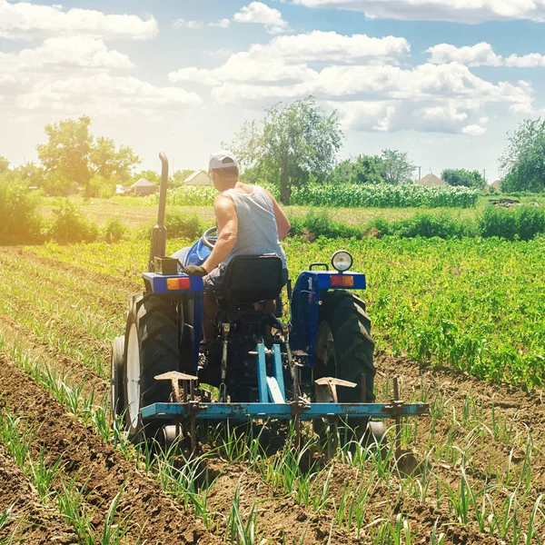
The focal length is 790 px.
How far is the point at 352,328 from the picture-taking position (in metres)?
4.95

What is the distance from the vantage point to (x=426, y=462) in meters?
3.99

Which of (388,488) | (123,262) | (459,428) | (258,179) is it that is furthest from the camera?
(258,179)

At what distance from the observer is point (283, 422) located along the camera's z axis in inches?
209

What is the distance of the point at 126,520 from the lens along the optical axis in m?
3.99

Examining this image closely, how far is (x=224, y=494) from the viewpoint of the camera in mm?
4160

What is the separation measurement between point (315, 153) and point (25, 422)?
154 ft

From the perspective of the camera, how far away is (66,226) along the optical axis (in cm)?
2173

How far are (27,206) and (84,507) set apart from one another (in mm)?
18991

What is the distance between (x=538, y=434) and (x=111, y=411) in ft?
10.2

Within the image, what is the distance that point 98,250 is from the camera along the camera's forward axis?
745 inches

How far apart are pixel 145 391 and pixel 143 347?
26cm

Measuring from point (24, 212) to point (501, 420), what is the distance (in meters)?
18.3

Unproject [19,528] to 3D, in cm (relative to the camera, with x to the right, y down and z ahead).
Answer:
(-125, 126, 389)

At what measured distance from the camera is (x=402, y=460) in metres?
4.62

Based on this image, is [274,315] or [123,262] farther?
[123,262]

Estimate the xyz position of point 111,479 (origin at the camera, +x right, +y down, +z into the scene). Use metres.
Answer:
(-0.90, 1.15, 4.41)

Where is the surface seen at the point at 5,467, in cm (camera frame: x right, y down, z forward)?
(-157, 115, 466)

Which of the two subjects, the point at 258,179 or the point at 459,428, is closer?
the point at 459,428

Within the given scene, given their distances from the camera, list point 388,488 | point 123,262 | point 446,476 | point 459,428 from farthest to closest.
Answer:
point 123,262 → point 459,428 → point 446,476 → point 388,488

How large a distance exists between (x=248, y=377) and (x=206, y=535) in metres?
1.41

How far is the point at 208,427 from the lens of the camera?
4.70 m

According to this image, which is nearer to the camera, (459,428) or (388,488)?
(388,488)
